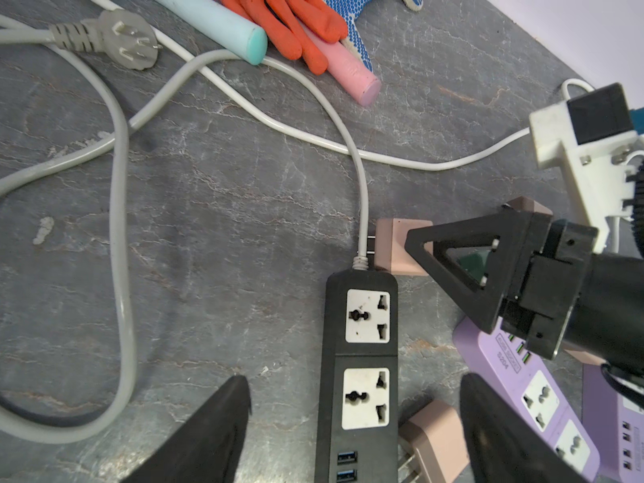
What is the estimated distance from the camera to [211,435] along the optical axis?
0.07m

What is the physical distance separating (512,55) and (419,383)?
428 mm

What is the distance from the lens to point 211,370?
194mm

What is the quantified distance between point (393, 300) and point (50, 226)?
0.23 metres

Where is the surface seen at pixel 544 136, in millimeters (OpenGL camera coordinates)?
(139, 61, -155)

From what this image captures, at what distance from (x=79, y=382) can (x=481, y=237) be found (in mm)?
256

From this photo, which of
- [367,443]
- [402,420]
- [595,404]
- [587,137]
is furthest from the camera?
[595,404]

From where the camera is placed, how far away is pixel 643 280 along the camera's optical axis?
0.393 ft

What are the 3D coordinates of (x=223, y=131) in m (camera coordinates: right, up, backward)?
(-0.079, 0.084, -0.230)

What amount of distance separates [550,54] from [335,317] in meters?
0.52

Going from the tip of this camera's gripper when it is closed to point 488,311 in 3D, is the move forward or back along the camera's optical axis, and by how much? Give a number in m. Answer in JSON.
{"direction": "forward", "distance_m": 0.052}

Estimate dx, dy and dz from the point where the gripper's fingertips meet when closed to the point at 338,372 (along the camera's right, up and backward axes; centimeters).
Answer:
(0.3, -3.2, -8.8)

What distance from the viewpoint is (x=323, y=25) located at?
0.748 ft

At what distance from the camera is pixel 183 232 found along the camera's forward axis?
0.682 ft

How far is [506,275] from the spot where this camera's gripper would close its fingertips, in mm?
109

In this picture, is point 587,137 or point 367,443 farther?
point 367,443

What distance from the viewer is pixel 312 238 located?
230mm

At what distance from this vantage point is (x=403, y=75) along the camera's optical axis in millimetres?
293

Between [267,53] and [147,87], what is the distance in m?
0.10

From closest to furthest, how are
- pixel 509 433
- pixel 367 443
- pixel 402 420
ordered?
1. pixel 509 433
2. pixel 367 443
3. pixel 402 420

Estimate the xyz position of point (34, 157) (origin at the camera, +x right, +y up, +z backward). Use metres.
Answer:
(-0.185, 0.051, -0.196)

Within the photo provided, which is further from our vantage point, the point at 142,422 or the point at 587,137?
the point at 142,422

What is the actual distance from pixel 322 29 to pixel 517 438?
272 millimetres

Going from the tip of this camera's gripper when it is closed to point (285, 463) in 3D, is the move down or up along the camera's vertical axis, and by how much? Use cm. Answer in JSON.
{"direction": "down", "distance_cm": 9.3}

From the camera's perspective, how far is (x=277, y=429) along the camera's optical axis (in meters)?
0.20

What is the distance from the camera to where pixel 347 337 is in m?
0.19

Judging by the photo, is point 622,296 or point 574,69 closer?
point 622,296
